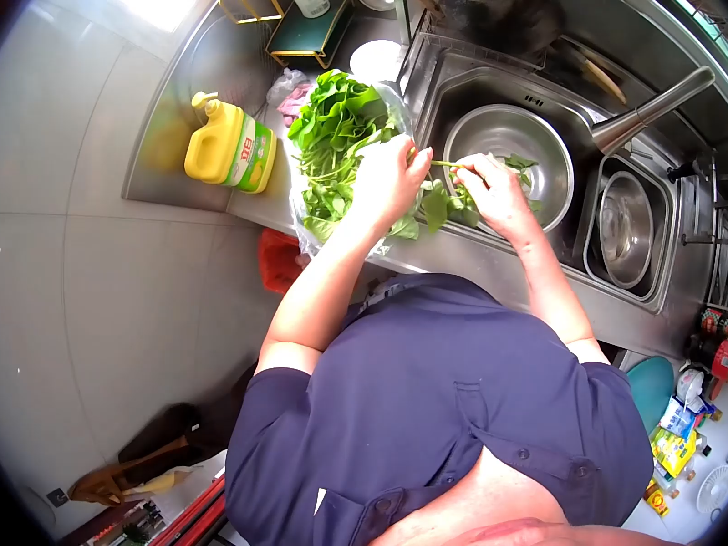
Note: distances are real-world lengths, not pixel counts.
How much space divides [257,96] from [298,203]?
33.8cm

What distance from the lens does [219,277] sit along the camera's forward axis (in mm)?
644

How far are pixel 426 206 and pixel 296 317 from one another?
0.223m

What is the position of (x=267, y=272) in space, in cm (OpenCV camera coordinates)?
(-26.7, 0.0, 74.0)

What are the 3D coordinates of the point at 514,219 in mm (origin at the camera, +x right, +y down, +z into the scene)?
(174, -61, 287)

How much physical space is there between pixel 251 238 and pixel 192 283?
203 millimetres

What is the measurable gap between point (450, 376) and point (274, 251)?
593mm

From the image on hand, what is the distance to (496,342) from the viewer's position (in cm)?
23.6

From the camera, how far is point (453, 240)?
52.5 centimetres

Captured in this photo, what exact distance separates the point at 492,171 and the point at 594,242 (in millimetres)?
435

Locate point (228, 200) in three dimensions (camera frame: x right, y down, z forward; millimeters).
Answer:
(-320, -166, 590)

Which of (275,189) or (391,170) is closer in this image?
(391,170)

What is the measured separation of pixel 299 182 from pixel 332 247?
8.15 inches

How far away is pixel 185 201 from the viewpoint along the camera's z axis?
545 millimetres

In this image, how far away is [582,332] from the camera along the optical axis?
0.294 meters

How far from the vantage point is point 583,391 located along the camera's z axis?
17.0cm

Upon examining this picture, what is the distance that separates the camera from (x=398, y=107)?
38.2 centimetres

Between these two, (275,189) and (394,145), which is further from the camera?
(275,189)

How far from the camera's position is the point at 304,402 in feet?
0.731

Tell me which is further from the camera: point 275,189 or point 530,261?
point 275,189

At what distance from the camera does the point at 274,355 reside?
307mm
